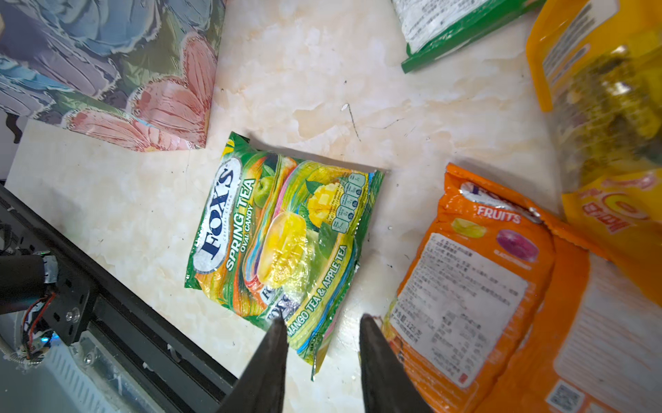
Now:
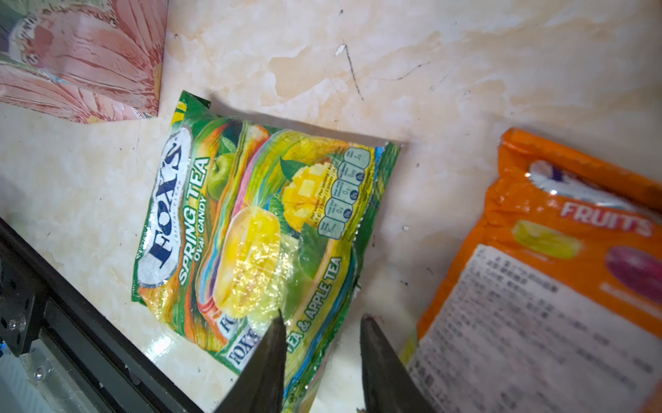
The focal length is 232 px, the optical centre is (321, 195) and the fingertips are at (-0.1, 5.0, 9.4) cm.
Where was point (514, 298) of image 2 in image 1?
[450, 262]
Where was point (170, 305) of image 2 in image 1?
[220, 285]
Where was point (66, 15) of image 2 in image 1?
[160, 83]
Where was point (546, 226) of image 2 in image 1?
[470, 221]
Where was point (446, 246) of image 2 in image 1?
[416, 239]
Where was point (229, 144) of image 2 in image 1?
[269, 170]
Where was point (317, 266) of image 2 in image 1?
[331, 251]
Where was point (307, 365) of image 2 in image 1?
[323, 322]
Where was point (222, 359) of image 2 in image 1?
[261, 321]
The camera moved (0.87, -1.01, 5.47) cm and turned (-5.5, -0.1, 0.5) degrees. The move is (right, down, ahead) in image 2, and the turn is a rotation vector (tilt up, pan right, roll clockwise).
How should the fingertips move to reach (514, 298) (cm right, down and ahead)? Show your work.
In image 1: (450, 262)
Lens distortion: small
Corrected for the turn = (450, 262) rotated by (5.5, 0.1, -0.5) degrees = (448, 237)
Parallax in x = 448 - 514 = -66 px
Pixels from centre = 448 - 321 = 127 px
Depth = (focal length * move right - pixels from centre * move ahead) / parallax = (232 * 0.87 - 127 * 5.47) / (-66) = (201.84 - 694.69) / (-66) = -492.85 / (-66) = 7.5 cm
Right of the camera: about 6.2 cm
Down from the camera: about 3.1 cm
From the fingertips = (right, down, depth) - fingertips = (6.2, 3.1, 7.5) - (-0.1, 5.0, 9.4) = (6.3, -1.9, -1.9) cm
Is that point where the fingertips would close? no
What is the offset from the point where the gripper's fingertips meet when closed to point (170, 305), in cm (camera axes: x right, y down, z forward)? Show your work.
In image 1: (220, 285)
Lens distortion: small
Corrected for the turn = (220, 285) rotated by (5.5, 0.1, -0.5) degrees = (224, 261)
Parallax in x = 224 - 170 = 54 px
Pixels from centre = 224 - 321 = -97 px
Depth = (focal length * move right - pixels from centre * move ahead) / parallax = (232 * 0.87 - (-97) * 5.47) / 54 = (201.84 - (-530.59)) / 54 = 732.43 / 54 = 13.6 cm
Right of the camera: about -8.8 cm
Down from the camera: about 6.0 cm
From the fingertips = (right, down, depth) - fingertips = (-8.8, 6.0, 13.6) - (-0.1, 5.0, 9.4) = (-8.7, 1.0, 4.2) cm
Is that point where the fingertips would close? no
